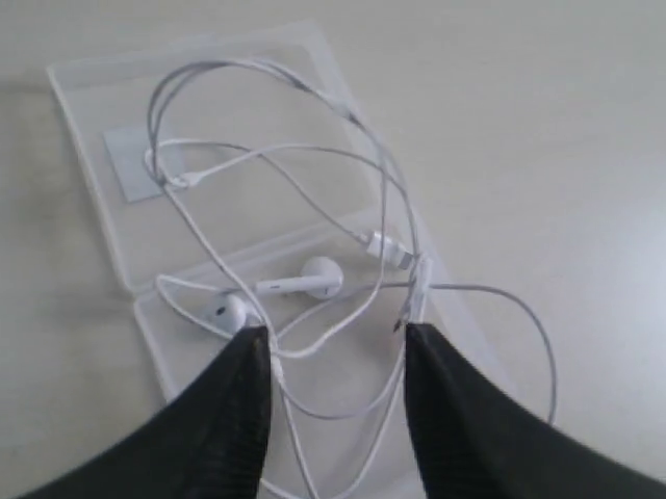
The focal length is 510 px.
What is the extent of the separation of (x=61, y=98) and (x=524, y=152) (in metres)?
0.20

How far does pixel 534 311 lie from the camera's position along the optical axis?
22.0cm

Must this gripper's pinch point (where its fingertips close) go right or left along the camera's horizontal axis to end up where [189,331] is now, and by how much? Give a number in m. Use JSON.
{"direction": "left", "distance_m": 0.050}

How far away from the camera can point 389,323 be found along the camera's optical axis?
0.20 m

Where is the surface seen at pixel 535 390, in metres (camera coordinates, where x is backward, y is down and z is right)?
(-0.207, 0.066, 0.082)

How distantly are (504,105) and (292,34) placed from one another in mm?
111

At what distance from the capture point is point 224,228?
195mm

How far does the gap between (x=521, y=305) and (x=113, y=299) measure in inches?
6.32

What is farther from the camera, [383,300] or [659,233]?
[659,233]

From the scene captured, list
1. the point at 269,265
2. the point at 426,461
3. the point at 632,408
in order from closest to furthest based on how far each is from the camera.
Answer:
1. the point at 426,461
2. the point at 269,265
3. the point at 632,408

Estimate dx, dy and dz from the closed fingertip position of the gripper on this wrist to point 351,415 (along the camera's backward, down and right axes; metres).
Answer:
(-0.061, 0.035, 0.005)

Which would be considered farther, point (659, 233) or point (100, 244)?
point (659, 233)

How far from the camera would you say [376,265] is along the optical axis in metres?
0.21

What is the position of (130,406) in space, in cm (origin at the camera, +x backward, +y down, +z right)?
(-16.6, 5.8, -6.4)

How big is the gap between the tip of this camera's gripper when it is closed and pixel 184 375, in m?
0.07

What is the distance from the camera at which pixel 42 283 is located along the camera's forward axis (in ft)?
0.56

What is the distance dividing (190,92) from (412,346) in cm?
15.3

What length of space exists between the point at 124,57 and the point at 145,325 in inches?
4.34

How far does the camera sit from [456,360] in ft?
0.32

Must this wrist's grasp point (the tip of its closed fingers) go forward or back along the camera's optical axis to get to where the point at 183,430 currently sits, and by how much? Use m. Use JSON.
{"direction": "back", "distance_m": 0.045}

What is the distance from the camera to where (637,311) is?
0.23 m

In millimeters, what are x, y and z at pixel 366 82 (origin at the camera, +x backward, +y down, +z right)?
(-241, -68, 17)

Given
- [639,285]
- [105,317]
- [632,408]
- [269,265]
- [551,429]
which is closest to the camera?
[551,429]

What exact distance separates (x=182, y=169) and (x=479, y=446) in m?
0.16

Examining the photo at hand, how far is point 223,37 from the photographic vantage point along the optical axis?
22.7 cm

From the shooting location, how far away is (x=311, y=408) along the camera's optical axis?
0.18 metres

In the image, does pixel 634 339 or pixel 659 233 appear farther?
pixel 659 233
